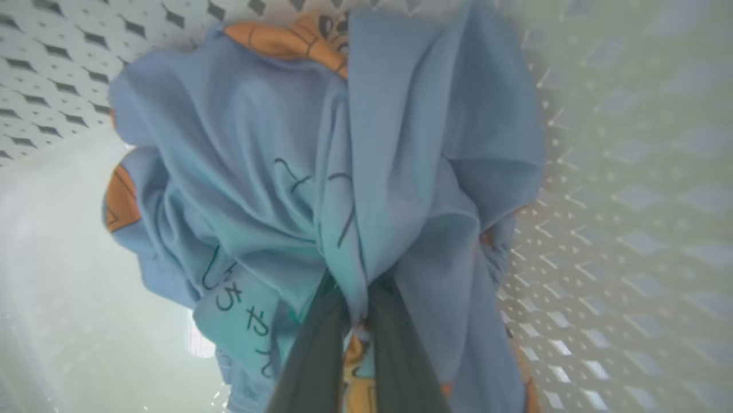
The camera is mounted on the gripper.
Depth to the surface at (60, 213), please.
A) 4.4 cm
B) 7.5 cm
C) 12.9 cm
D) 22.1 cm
C) 12.9 cm
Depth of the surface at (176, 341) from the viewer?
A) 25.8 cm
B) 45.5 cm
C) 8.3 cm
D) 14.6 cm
D) 14.6 cm
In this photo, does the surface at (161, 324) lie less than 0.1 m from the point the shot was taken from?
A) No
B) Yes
A) No
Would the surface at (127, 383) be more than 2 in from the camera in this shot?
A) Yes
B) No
A) Yes
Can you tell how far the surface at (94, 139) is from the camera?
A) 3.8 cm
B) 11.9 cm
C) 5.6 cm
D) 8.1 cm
B) 11.9 cm
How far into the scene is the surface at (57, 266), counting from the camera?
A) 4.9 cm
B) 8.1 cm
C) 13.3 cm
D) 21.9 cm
C) 13.3 cm
